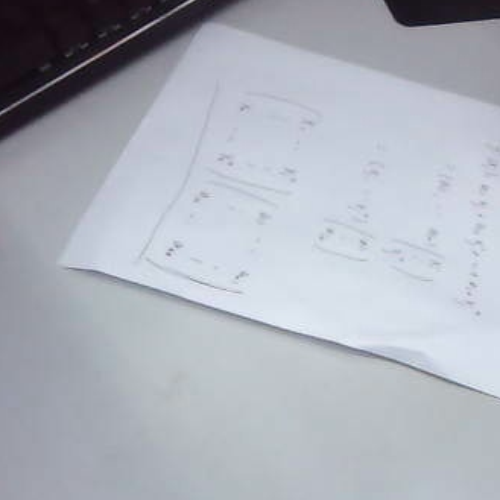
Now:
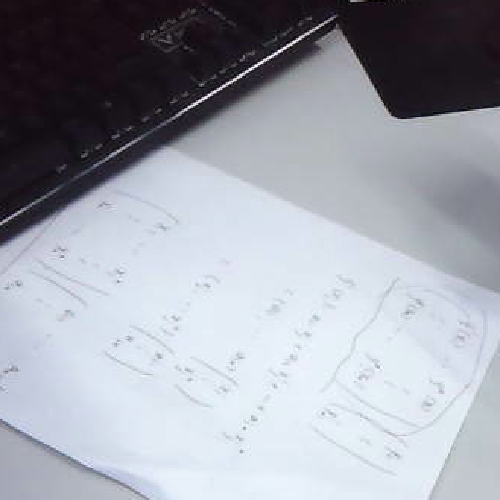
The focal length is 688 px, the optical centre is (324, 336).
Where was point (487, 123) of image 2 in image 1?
[497, 35]
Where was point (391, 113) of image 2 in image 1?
[401, 23]
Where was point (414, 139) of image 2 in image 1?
[420, 49]
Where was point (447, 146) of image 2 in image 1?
[455, 58]
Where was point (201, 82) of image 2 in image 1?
out of view
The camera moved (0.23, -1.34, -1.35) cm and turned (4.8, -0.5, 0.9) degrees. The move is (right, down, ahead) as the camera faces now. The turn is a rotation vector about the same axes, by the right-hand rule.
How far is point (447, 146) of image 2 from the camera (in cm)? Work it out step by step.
In image 1: (455, 58)
Lens distortion: small
Without the rotation = (455, 58) rotated by (-4.8, 0.5, -0.9) degrees = (453, 121)
Disparity in y = 121 − 146 = -25 px
Pixels from centre = 121 − 336 = -215 px
Depth = (focal length × move down − pixels from centre × move ahead) / disparity = (688 × (-1.34) − (-215) × (-1.35)) / (-25) = (-921.92 − 290.25) / (-25) = -1212.17 / (-25) = 48.5 cm
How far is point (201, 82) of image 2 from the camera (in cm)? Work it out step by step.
In image 1: out of view, so can't triangulate
Estimated depth ≈ 45.1 cm
